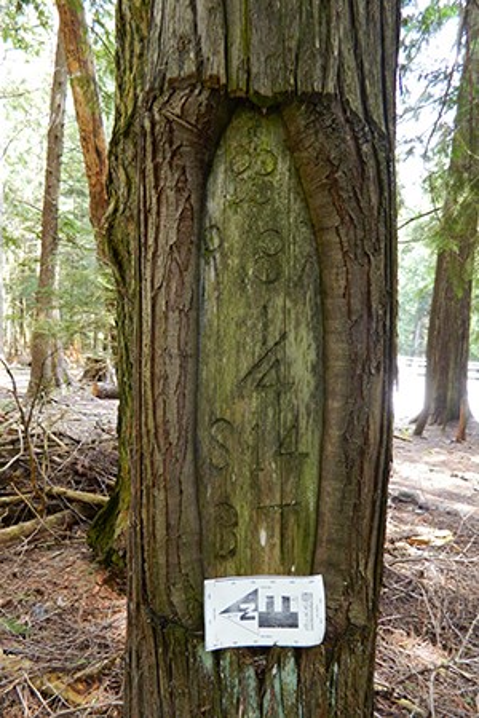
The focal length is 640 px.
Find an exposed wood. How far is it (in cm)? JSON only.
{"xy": [259, 358], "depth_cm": 96.6}
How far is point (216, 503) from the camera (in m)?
0.983
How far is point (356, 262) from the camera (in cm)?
94.7
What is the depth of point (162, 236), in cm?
96.2
